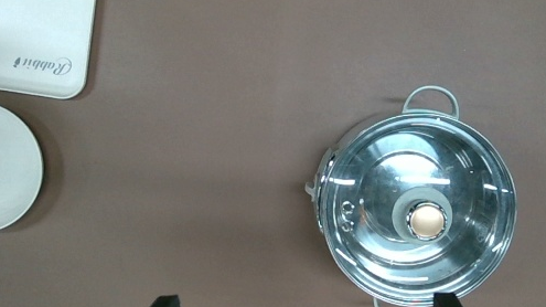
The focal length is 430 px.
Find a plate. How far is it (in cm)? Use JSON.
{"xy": [2, 166], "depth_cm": 64.8}
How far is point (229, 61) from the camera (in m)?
0.649
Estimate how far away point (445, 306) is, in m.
0.135
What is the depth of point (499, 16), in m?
0.647
